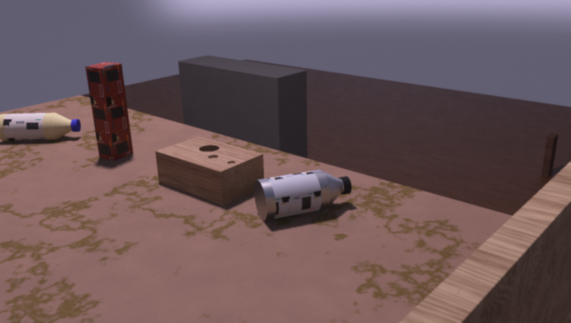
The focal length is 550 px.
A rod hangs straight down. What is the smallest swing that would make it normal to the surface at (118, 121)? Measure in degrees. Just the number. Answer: 90
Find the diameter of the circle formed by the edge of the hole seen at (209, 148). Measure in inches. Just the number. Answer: 1.5
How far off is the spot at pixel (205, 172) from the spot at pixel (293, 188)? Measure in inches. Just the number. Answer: 6.9
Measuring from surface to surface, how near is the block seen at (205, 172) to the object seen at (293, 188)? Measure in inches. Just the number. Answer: 2.3
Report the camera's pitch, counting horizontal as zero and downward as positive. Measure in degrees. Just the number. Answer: 21
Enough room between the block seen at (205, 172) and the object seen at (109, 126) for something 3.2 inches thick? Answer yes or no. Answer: yes
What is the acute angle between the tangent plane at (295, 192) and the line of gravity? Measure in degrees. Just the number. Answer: 31
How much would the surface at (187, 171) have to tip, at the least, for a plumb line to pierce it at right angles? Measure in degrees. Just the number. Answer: 90
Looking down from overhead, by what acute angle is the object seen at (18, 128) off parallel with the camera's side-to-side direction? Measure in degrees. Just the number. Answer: 1
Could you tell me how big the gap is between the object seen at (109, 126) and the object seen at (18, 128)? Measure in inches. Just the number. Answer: 5.5
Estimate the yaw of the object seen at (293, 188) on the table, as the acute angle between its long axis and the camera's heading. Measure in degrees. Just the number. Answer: 70
